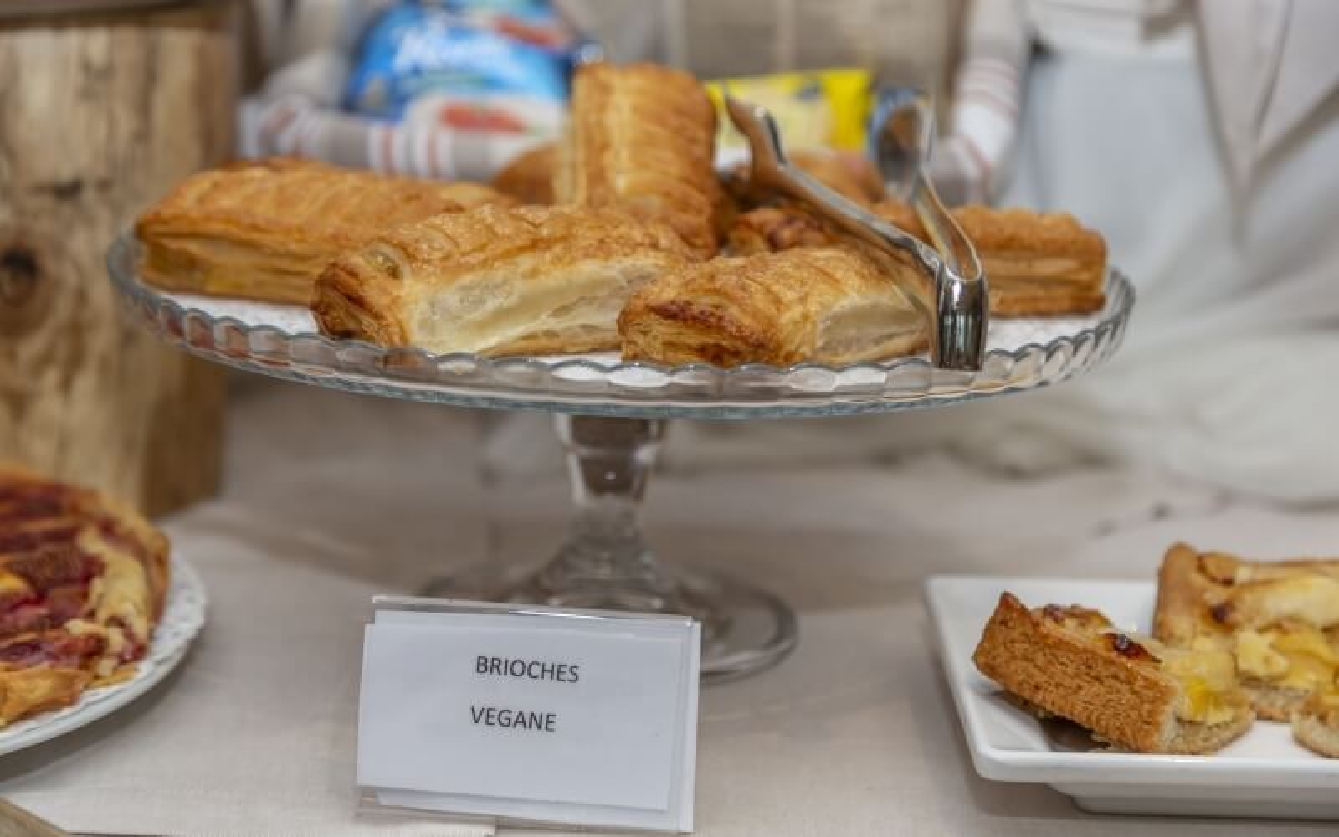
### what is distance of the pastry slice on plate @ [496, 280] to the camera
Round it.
74 cm.

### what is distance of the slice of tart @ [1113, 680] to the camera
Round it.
73 cm.

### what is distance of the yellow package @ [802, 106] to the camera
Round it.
107 cm.

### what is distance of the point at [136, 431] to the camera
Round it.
101 cm.

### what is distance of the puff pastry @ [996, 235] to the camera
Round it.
82 cm.

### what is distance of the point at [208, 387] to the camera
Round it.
106 cm.

